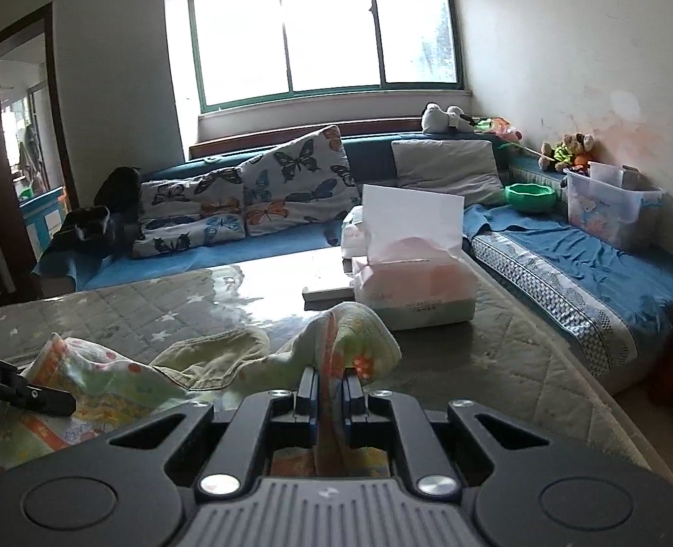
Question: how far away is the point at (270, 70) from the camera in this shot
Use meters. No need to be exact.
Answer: Roughly 2.43 meters.

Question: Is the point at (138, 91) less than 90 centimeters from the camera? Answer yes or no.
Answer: No.

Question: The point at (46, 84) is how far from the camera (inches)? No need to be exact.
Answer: Roughly 110 inches.

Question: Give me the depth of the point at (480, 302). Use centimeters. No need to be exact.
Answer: Roughly 40 centimeters.

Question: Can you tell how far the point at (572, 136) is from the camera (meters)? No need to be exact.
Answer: Roughly 1.47 meters.

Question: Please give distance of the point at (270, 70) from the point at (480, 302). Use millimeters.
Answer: Roughly 2633 millimeters.

